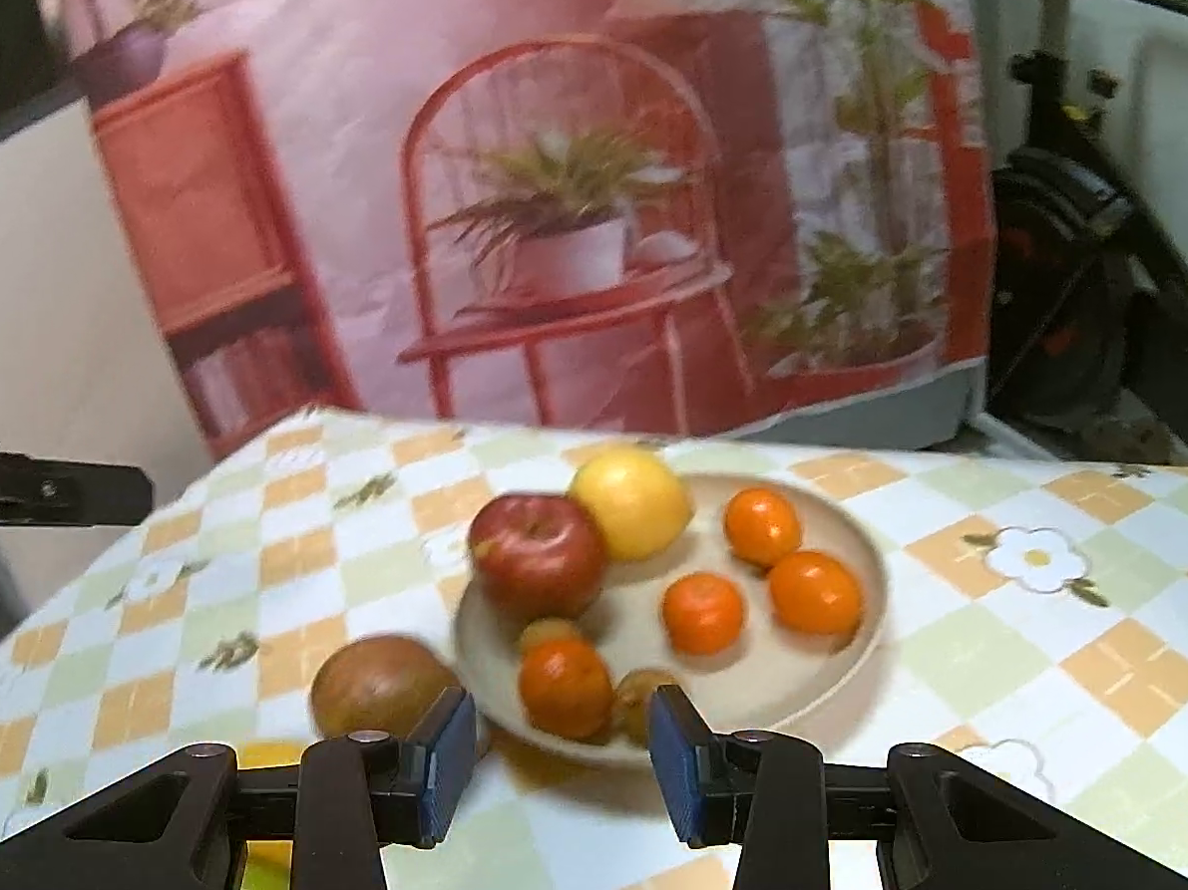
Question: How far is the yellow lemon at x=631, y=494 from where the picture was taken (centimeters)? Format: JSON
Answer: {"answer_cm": 35}

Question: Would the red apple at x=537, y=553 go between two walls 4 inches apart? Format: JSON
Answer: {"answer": true}

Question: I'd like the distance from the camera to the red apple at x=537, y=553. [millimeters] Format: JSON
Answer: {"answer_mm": 318}

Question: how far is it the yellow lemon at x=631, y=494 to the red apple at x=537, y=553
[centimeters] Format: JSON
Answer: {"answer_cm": 6}

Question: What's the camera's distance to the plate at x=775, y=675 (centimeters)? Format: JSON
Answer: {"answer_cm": 29}

